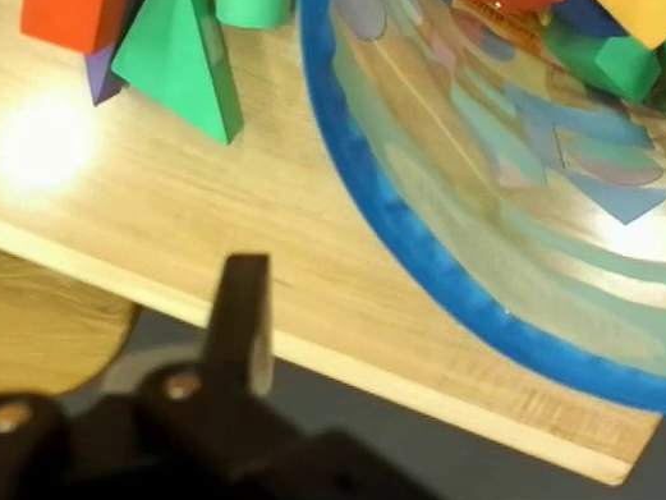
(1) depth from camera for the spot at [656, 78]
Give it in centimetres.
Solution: 39.7 cm.
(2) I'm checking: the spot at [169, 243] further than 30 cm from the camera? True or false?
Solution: True.
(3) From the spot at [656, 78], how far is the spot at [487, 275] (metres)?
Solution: 0.199 m.
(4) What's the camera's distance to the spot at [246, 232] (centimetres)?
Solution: 55.2 cm.
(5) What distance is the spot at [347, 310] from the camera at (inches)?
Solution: 22.2 in.
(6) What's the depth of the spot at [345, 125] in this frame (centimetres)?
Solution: 21.3 cm.
